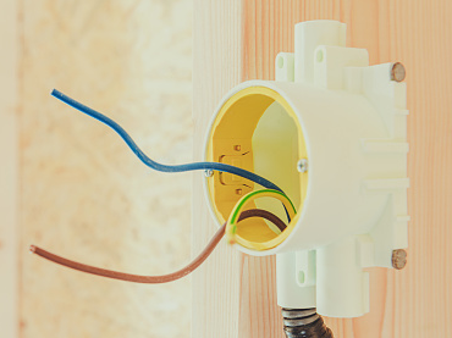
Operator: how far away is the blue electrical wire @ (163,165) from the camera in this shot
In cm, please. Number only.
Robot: 37.5
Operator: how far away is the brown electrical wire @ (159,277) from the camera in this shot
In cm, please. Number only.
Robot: 35.7
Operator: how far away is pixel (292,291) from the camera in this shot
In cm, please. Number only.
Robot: 38.1
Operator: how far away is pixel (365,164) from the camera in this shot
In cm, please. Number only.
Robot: 35.1
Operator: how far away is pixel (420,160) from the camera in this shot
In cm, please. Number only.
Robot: 43.6
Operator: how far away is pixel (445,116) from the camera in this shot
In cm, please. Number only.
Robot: 44.4
